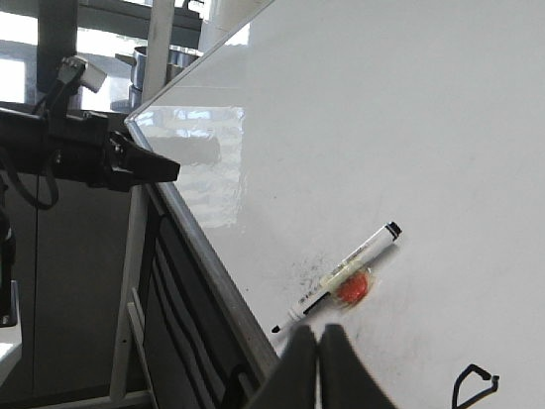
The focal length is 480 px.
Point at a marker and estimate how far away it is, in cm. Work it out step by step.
Pixel: (375, 245)
Edges: (273, 331), (397, 226)
Span in pixels = √((397 − 273)² + (331 − 226)²) = 162 px
Actual span ≈ 14.2 cm
Distance from the camera = focal length × actual span ÷ span in pixels = 480 × 14.2 ÷ 162 = 42.1 cm
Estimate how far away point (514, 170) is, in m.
0.404
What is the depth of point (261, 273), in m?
0.482
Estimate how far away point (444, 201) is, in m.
0.422
